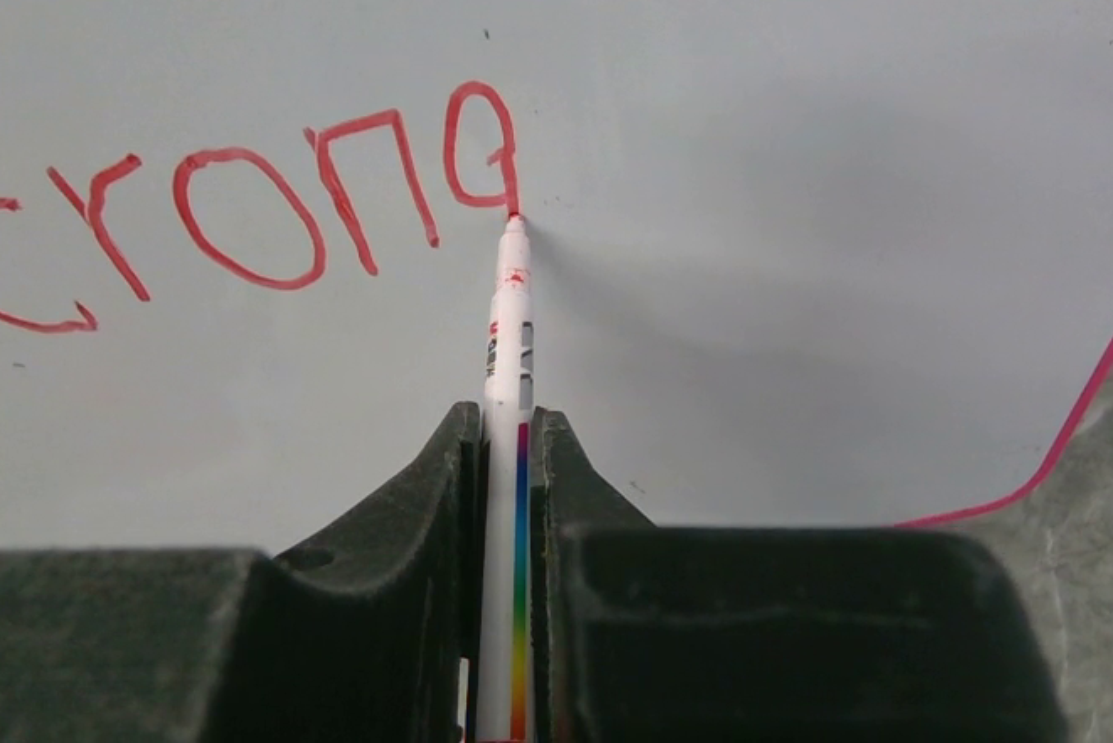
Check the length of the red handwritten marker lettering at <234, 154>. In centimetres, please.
I'd put the red handwritten marker lettering at <234, 154> at 4.1 cm.
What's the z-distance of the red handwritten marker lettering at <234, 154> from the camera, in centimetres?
16.8 cm, roughly.
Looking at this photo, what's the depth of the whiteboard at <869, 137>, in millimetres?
I'd estimate 189 mm.
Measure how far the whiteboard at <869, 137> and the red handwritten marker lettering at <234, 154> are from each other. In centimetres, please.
That's roughly 15.8 cm.
